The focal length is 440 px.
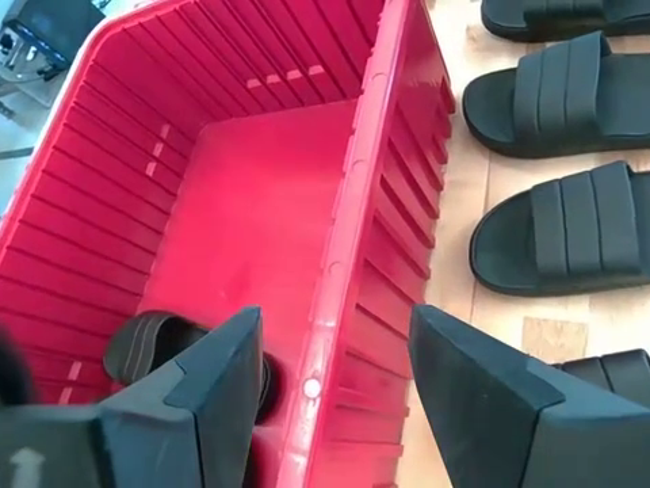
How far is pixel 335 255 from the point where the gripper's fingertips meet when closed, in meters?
0.139

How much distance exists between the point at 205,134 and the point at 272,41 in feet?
0.751

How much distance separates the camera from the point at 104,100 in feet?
1.781

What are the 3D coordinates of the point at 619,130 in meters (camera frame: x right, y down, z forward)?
(0.249, -0.096, 0.385)

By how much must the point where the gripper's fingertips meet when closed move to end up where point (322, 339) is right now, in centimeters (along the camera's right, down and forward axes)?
(-0.5, 3.0, 12.2)

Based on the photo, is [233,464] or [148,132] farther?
[148,132]

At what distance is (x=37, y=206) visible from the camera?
476mm

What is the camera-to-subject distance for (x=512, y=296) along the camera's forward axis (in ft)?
1.298

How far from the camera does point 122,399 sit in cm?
6.1

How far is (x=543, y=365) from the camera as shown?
0.243 feet

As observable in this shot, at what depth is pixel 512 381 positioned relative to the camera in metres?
0.068

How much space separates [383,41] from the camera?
0.970 ft

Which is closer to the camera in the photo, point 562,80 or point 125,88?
point 562,80

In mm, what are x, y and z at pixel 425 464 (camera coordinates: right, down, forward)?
(85, 186, 372)

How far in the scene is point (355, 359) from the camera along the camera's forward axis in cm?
28.2

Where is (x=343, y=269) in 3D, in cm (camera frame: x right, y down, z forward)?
(1.0, 1.4, 24.4)

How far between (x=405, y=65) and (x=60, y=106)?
0.415m

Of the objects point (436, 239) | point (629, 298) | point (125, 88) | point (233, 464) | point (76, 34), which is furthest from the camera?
point (76, 34)

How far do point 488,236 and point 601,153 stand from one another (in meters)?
0.128

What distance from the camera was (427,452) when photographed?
375 mm

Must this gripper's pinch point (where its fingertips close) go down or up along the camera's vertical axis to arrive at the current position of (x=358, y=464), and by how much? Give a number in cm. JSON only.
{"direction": "down", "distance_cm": 13.0}

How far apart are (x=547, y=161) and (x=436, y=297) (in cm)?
16.7

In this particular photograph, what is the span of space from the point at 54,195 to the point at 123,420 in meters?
0.547

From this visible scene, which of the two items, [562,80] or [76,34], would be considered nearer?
[562,80]

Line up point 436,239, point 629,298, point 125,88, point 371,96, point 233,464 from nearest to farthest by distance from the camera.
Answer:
point 233,464 < point 371,96 < point 629,298 < point 436,239 < point 125,88

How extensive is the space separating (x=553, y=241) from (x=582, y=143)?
0.114 m

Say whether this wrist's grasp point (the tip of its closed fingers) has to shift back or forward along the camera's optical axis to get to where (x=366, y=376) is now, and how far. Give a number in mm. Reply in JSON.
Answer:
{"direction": "forward", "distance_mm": 192}
